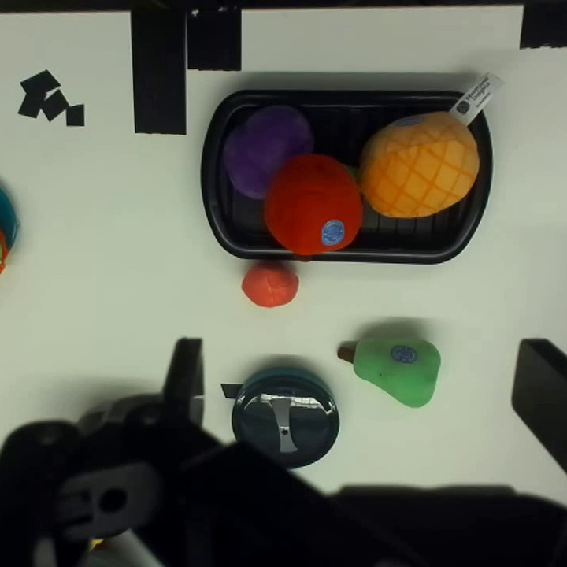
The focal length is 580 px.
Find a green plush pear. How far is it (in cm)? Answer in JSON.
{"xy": [397, 365], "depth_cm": 54.4}
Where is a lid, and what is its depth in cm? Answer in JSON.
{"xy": [285, 416], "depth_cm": 59.8}
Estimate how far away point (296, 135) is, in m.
0.486
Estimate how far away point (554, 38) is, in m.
0.488
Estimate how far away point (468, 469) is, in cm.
64.3
